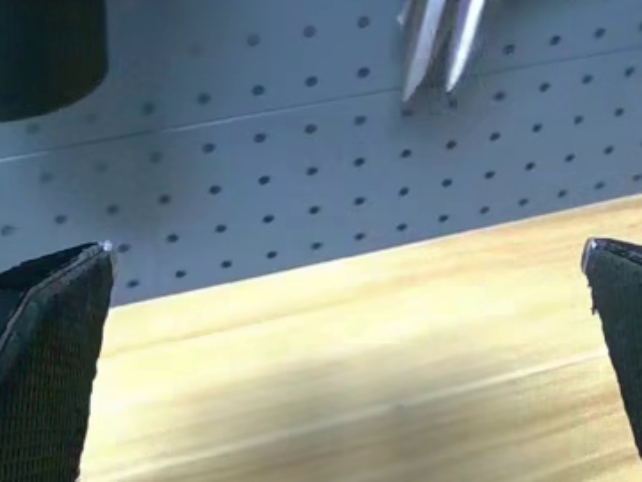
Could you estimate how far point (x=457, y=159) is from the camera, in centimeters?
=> 35.6 cm
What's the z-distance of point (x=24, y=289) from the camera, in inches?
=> 3.1 in
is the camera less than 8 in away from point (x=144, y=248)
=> no
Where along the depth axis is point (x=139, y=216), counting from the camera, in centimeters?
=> 32.1 cm
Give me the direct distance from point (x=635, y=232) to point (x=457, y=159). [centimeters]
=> 11.4 cm
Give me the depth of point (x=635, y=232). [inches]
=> 15.3 in
